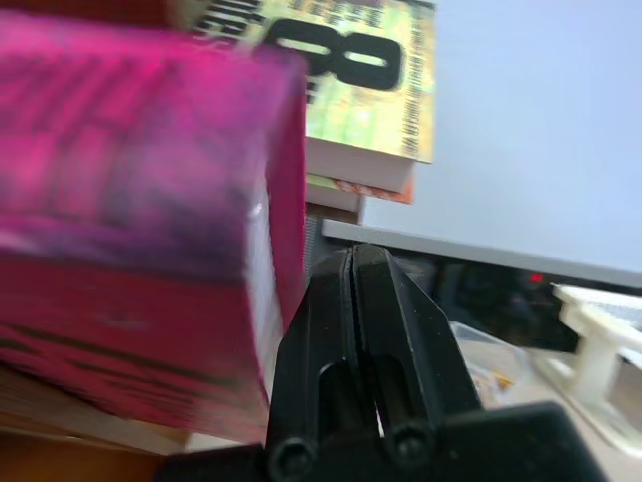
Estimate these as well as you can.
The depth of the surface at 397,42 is 251 mm.
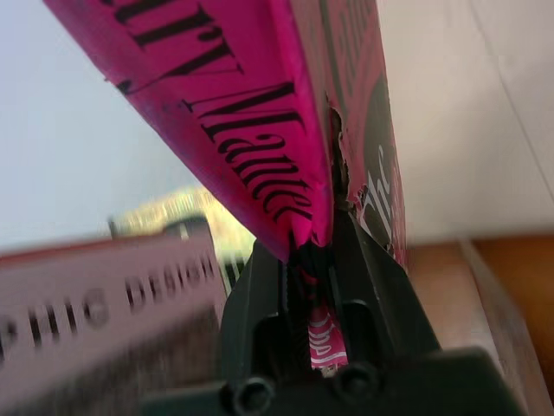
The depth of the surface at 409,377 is 47 mm.
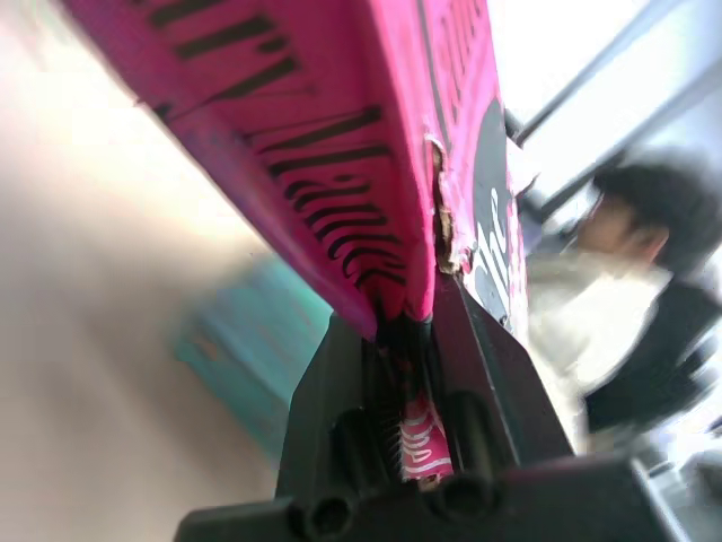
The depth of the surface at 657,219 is 861 mm.
